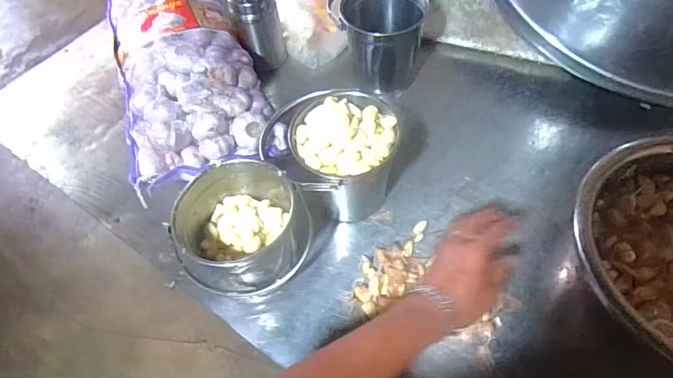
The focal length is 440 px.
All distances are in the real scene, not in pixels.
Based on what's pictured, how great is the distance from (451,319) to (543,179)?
317 mm

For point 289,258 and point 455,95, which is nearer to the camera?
point 289,258

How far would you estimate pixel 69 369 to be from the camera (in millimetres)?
1309

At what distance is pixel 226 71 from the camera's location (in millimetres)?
630

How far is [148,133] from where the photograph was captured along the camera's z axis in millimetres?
593

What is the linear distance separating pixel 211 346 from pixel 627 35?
127.4 cm

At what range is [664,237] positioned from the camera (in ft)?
1.693

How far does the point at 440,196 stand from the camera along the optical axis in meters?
0.636

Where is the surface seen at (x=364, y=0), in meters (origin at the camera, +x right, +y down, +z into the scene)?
(0.041, -0.281, 0.657)

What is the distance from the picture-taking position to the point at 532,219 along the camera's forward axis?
614 mm

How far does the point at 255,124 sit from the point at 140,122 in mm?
158

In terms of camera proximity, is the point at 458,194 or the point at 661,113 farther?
the point at 661,113

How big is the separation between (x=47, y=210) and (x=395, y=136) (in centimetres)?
154.7

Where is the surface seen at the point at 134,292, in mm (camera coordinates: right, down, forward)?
(-659, 339, 1452)

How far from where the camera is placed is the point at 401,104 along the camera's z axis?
73.4cm

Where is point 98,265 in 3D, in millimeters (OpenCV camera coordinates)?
(-805, 260, 1502)

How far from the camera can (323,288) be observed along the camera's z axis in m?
0.578

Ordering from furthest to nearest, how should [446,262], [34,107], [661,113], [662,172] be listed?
[34,107] → [661,113] → [662,172] → [446,262]

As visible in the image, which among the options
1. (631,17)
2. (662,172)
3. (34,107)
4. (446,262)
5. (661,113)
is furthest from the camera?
(34,107)

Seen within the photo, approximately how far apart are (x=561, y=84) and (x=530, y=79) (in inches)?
2.03

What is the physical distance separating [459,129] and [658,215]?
287mm

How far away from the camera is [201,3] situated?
721 millimetres

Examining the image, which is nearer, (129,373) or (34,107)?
(34,107)
